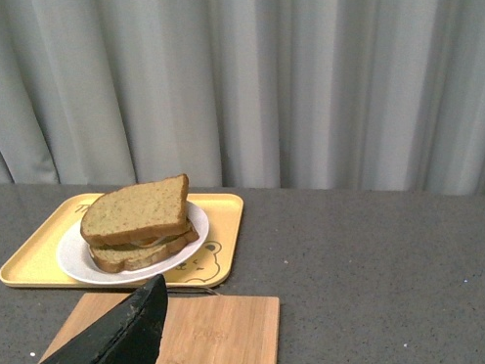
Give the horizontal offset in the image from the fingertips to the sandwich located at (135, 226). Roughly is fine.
20cm to the left
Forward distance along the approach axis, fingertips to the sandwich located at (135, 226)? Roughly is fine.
33cm
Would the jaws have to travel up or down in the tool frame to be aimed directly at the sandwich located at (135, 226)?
down
